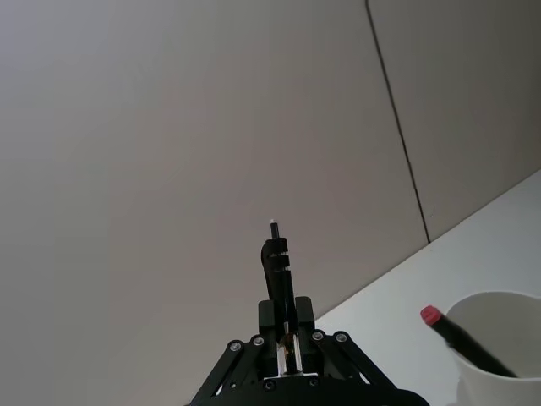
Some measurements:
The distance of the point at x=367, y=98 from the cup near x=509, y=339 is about 0.323 meters.
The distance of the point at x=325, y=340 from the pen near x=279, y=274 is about 0.038 meters.
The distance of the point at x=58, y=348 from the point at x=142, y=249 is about 0.135 meters.
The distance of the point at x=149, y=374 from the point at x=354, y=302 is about 0.290 meters.
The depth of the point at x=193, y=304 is 0.409 meters.
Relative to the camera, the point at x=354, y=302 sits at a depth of 0.487 meters.
